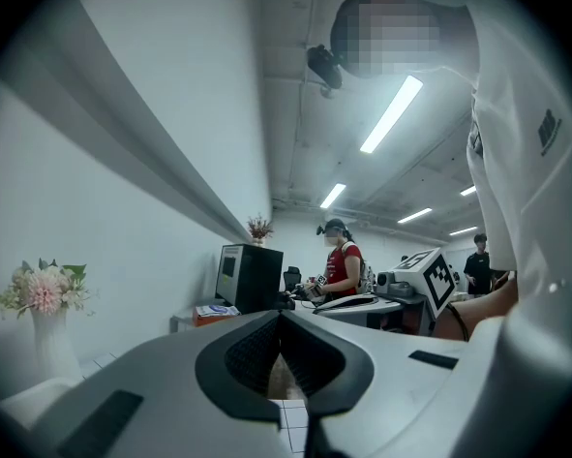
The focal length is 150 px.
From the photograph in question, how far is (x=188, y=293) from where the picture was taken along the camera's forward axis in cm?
82.8

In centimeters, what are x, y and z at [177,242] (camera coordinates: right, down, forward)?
(-61.0, 7.2, 70.7)

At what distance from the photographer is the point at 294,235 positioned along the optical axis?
4587mm

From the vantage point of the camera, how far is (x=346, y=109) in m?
1.745

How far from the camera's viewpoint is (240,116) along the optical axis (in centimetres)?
95.7

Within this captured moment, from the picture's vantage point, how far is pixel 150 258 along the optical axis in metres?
0.509

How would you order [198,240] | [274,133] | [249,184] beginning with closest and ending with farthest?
[198,240], [249,184], [274,133]

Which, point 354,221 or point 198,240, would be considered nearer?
point 198,240

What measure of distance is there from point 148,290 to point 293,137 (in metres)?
2.653

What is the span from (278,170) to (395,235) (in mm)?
4649

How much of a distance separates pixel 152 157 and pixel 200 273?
855 millimetres

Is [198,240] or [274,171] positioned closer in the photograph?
[198,240]

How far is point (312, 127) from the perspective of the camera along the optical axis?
2.144 m

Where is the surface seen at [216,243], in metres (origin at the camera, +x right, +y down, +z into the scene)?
(-0.629, 0.129, 1.238)

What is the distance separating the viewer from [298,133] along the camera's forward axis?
2120 millimetres

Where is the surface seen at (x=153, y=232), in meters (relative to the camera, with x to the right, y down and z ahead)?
(-0.600, 0.012, 0.524)

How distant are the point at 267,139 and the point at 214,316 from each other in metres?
2.497

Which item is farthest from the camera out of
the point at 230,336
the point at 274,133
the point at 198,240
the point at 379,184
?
the point at 379,184

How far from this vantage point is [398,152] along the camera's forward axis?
7.343 feet

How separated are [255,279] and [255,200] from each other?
134.1cm

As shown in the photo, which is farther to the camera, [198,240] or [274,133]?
[274,133]

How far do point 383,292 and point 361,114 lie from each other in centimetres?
260.8

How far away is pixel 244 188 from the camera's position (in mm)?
1369
